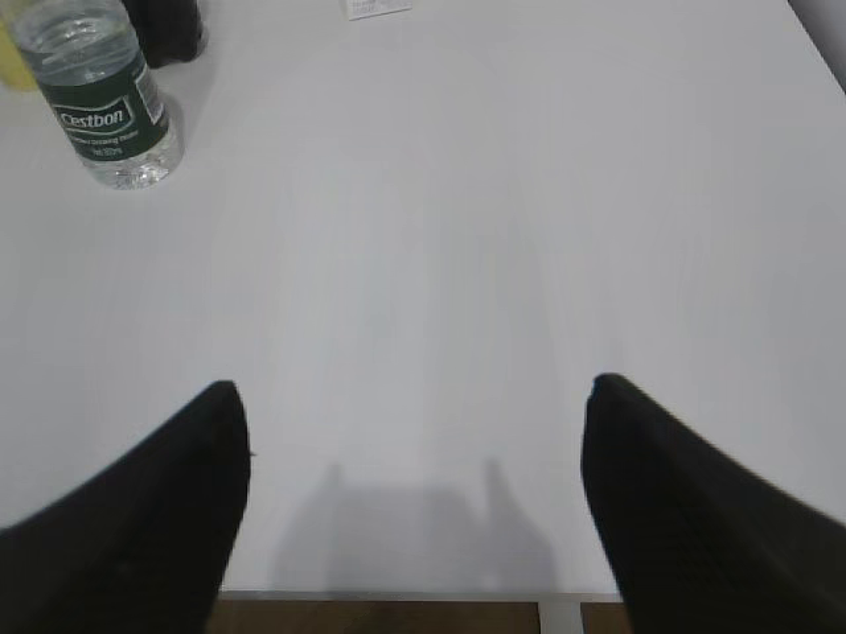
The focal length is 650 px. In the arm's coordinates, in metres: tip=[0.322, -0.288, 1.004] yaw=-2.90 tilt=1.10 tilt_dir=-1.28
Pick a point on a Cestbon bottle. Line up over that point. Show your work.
Cestbon bottle: pixel (105, 99)
Where the gripper would land: (454, 622)
Offset right in the image ~ -0.162 m
Offset up in the image ~ 0.232 m
Image right, in the arm's axes = (cos(yaw), sin(yaw)) = (cos(-2.90), sin(-2.90)) = (-0.971, -0.239)
Image up, in the arm's axes = (-sin(yaw), cos(yaw)) = (0.239, -0.971)
Move = offset right * image right + offset up * image up = -0.162 * (-0.971, -0.239) + 0.232 * (0.239, -0.971) = (0.213, -0.187) m
Target = tip + move = (0.322, -0.288) + (0.213, -0.187) = (0.535, -0.475) m
Length of the move = sqrt(0.213**2 + (-0.187)**2) = 0.283 m
Lined up to begin with (within 0.02 m)? 0.283 >= 0.02, so no
